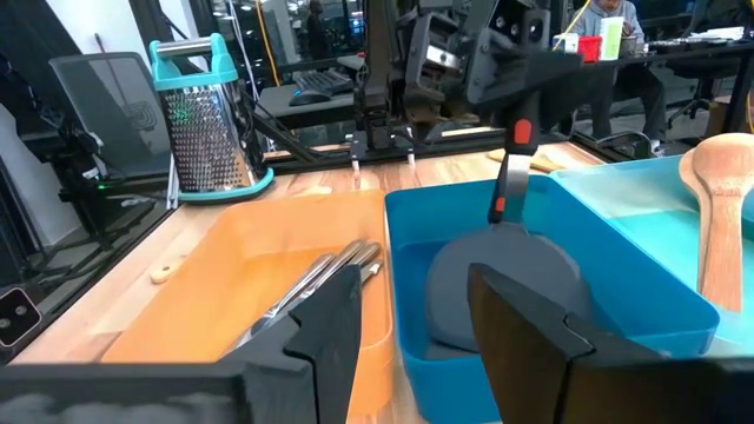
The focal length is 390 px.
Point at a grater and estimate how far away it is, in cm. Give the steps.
Location: (224, 174)
Edges: (167, 126), (250, 110)
Span in pixels = √((250 − 167)² + (126 − 110)²) = 85 px
True span ≈ 13.5 cm
Depth = focal length × true span / span in pixels = 390 × 13.5 / 85 = 61.9 cm
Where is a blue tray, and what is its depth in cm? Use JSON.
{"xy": [653, 311], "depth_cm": 25.9}
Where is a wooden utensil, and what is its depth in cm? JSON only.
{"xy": [723, 154], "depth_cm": 35.3}
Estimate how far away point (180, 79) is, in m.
0.581
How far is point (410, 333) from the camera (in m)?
0.325
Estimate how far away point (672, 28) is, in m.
2.815
